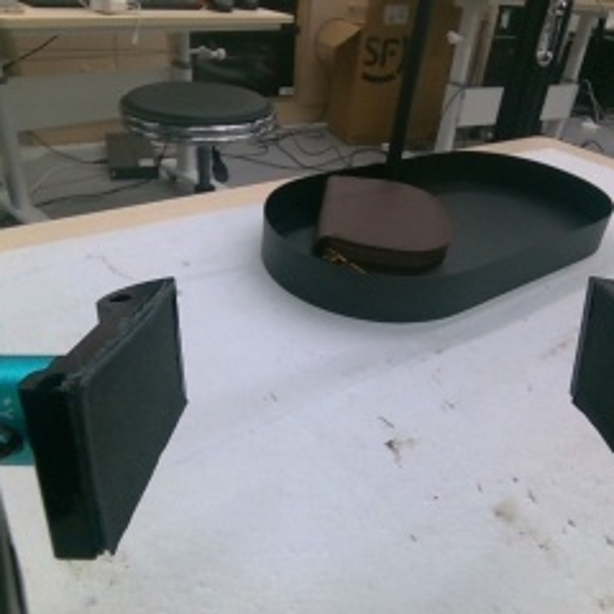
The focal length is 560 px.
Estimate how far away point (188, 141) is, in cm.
106.7
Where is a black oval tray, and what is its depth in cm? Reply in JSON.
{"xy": [528, 211], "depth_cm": 48.0}
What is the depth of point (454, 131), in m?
2.305
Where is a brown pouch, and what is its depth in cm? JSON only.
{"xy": [385, 221], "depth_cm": 36.3}
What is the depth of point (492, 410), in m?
0.262
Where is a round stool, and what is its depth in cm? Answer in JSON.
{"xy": [195, 113], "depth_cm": 106.7}
